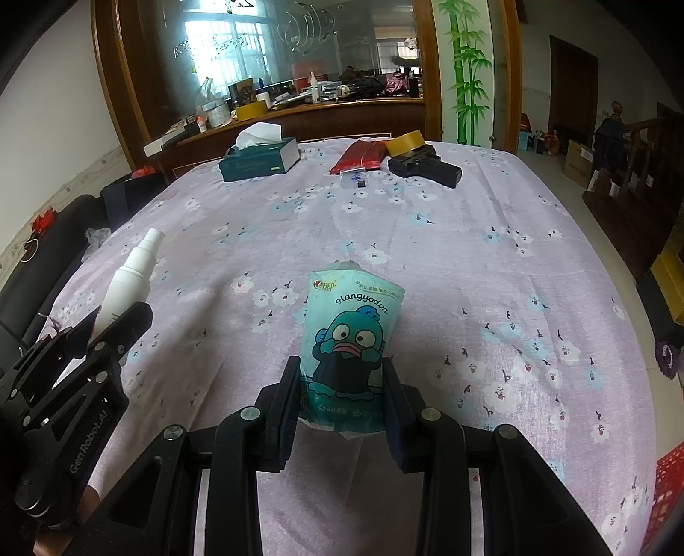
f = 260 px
The image puts pixel 413,369 at a depth of 16 centimeters.
Comparing pixel 409,227 and pixel 239,400, the smaller distance from the camera belongs to pixel 239,400.
Relative to the camera, pixel 434,378 sits at a depth of 15 centimeters.
In camera coordinates, pixel 417,366 has a depth of 16 centimeters.
The z-distance from the camera to pixel 331,325 is 11 centimeters.
